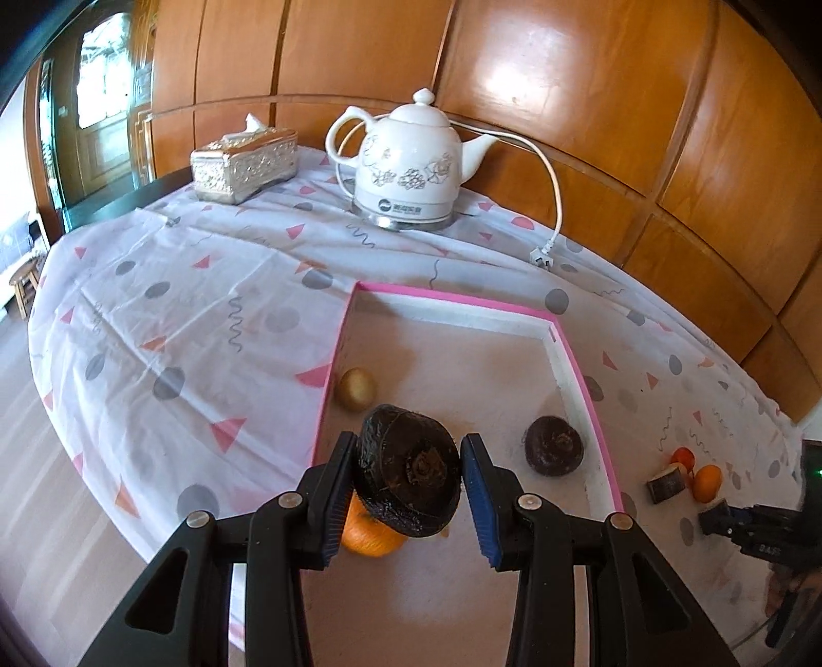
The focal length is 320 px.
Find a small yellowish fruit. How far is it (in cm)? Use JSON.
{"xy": [355, 389], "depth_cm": 19.1}
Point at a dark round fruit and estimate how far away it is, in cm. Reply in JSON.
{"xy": [411, 477], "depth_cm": 9.5}
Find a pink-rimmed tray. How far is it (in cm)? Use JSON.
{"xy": [452, 300], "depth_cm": 26.6}
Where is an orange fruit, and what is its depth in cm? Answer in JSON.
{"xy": [370, 534], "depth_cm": 12.6}
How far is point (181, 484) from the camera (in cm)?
14.5
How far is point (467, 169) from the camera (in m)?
0.370
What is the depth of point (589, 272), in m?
0.424
